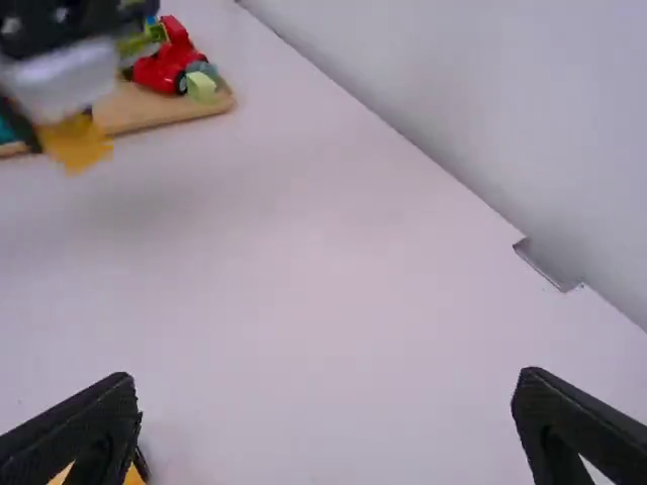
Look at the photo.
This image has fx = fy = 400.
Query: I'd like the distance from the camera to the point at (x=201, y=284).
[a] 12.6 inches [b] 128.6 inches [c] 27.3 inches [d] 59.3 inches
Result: [a] 12.6 inches
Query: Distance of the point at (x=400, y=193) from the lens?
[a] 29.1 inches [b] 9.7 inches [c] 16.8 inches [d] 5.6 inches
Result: [c] 16.8 inches
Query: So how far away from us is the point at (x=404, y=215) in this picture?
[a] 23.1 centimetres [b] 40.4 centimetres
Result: [b] 40.4 centimetres
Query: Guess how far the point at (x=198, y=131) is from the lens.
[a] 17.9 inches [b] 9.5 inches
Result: [a] 17.9 inches
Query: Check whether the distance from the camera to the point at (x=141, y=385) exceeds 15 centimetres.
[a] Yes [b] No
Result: [a] Yes
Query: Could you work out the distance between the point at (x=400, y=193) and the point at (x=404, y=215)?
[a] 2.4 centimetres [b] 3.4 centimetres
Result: [b] 3.4 centimetres
